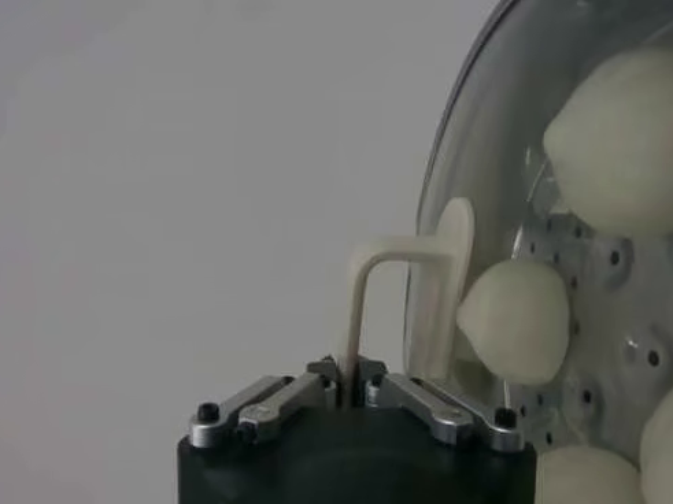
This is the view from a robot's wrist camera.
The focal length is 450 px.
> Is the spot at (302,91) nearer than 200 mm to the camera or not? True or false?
false
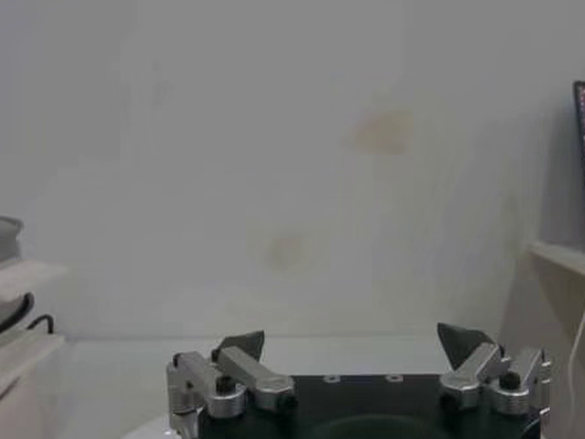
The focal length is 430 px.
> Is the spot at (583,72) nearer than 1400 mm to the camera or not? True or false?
true
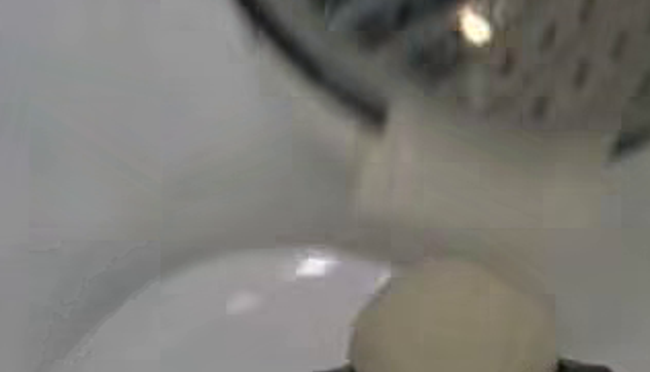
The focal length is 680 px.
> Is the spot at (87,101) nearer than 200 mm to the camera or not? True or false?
false
